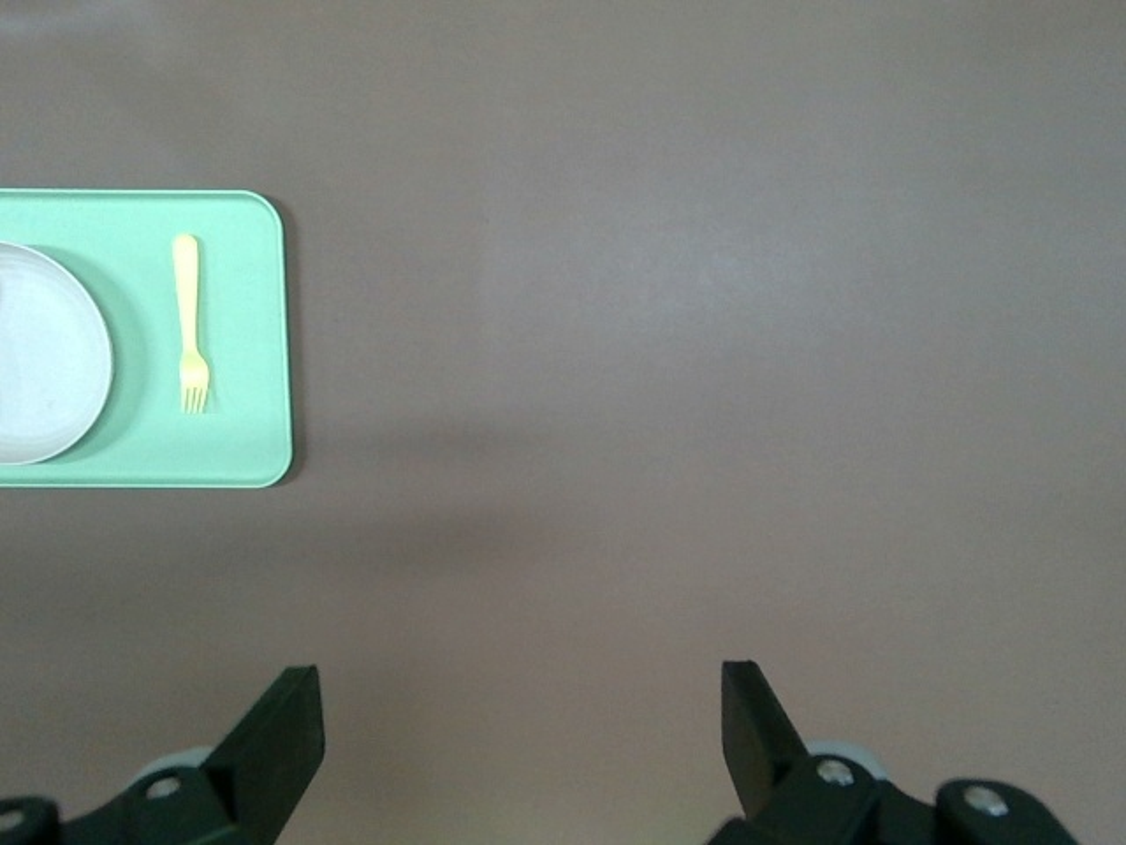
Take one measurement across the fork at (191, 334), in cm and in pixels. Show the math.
True size ≈ 15.9 cm
Opposite edges: (186, 234), (196, 412)
Size in the image = √((196 − 186)² + (412 − 234)²) = 178 px
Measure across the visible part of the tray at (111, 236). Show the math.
True size ≈ 26.7 cm
Opposite edges: (146, 191), (146, 486)
Size in the image = 486 − 191 = 295 px
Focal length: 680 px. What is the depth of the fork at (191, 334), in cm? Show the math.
Distance from the camera = focal length × true size / size in the image = 680 × 15.9 / 178 = 60.7 cm
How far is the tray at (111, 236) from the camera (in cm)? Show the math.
Distance from the camera = focal length × true size / size in the image = 680 × 26.7 / 295 = 61.5 cm
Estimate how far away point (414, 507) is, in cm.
63.5
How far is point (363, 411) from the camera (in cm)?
62.4
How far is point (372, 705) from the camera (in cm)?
65.9
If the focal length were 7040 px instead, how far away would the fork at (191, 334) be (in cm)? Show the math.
Distance from the camera = focal length × true size / size in the image = 7040 × 15.9 / 178 = 628.9 cm
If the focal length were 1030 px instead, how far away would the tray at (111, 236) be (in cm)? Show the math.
Distance from the camera = focal length × true size / size in the image = 1030 × 26.7 / 295 = 93.2 cm
